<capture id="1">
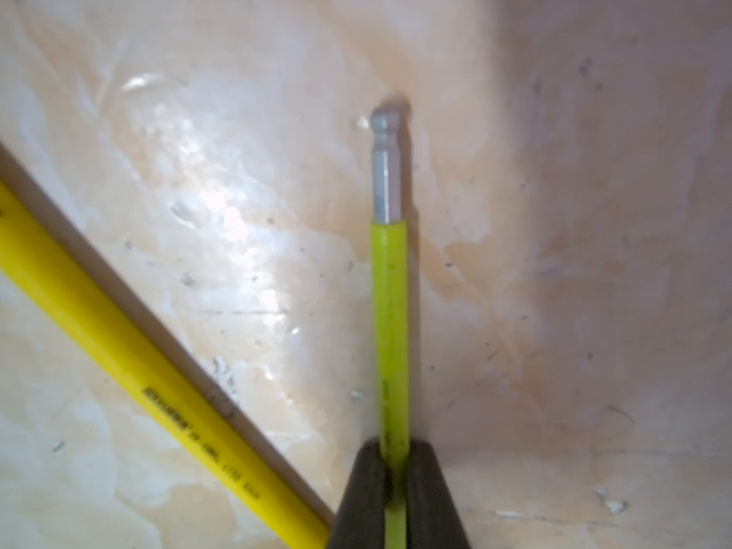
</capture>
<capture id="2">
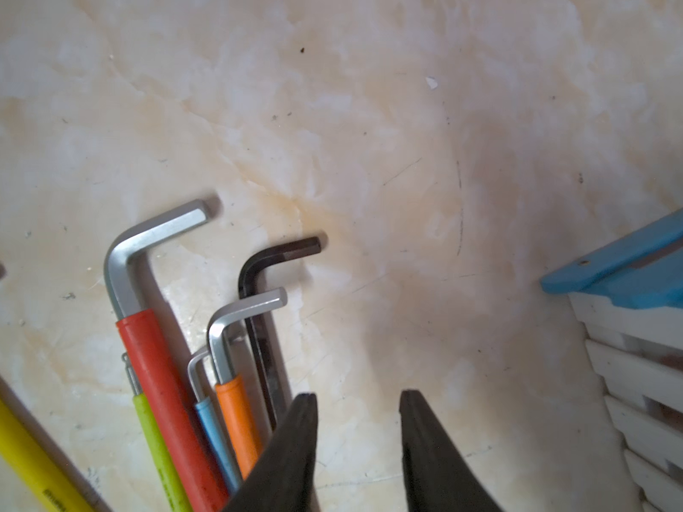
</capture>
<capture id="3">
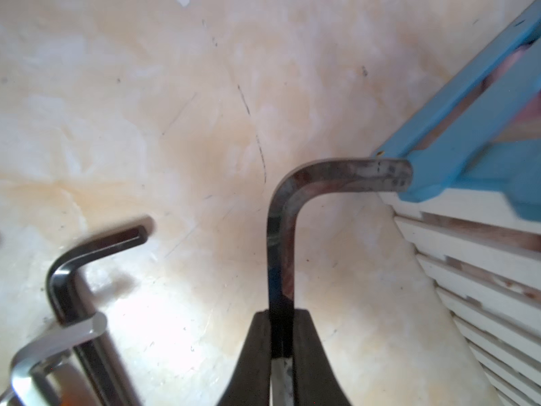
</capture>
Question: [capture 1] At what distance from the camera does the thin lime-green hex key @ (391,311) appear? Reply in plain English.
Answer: Depth: 71 mm.

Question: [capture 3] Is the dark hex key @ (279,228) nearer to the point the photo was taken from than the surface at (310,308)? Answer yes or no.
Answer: Yes.

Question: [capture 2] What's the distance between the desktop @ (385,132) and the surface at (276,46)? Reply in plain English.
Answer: They're about 67 mm apart.

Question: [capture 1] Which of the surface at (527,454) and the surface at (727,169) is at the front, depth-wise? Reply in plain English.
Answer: The surface at (727,169) is the nearer one.

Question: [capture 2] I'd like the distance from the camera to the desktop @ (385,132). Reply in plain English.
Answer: The depth is 147 mm.

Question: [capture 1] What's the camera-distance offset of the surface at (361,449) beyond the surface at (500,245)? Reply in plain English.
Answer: Looks like 21 mm.

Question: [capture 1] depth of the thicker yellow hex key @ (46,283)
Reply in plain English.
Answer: 72 mm, roughly.

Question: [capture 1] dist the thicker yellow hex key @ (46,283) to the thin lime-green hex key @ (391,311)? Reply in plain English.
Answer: Best guess: 66 mm.

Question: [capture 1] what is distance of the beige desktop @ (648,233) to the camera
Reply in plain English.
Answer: 69 mm, roughly.

